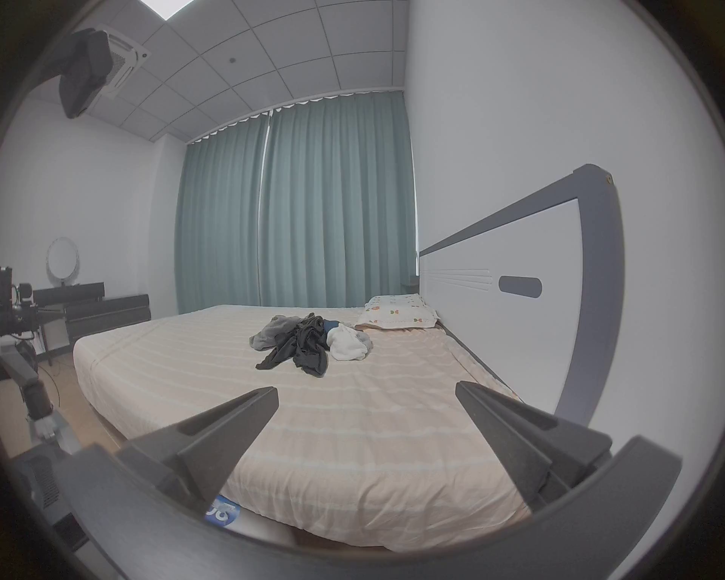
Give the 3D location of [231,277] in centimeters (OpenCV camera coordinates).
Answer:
(-158.0, -15.8, 210.3)

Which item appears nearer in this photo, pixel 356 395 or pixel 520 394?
pixel 520 394

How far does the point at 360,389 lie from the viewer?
471 millimetres

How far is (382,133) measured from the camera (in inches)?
69.48

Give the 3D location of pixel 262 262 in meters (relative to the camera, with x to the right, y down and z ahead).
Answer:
(-1.119, -0.316, 2.042)

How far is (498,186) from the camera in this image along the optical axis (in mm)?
410

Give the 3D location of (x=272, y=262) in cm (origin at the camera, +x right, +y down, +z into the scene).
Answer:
(-98.6, -30.6, 203.2)

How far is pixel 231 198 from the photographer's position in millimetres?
2007

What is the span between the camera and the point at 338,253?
194.9cm

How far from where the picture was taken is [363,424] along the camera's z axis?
0.340 meters

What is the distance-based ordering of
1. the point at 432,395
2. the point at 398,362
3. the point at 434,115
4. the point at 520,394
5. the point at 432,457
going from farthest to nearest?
the point at 434,115
the point at 398,362
the point at 432,395
the point at 520,394
the point at 432,457

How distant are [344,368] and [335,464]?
0.345 metres

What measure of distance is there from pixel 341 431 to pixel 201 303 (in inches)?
111.94

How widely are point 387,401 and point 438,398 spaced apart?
4.80 inches

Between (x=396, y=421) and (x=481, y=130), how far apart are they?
81.1 centimetres

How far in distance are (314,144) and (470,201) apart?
6.661 ft

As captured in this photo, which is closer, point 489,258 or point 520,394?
point 520,394

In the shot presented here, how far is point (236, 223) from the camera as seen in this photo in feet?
6.661

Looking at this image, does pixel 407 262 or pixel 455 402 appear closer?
pixel 455 402

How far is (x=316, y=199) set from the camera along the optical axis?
1913 mm

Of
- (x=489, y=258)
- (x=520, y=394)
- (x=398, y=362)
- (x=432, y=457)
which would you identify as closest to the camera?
(x=432, y=457)

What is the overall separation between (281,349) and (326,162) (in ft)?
6.521

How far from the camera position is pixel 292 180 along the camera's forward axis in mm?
1916
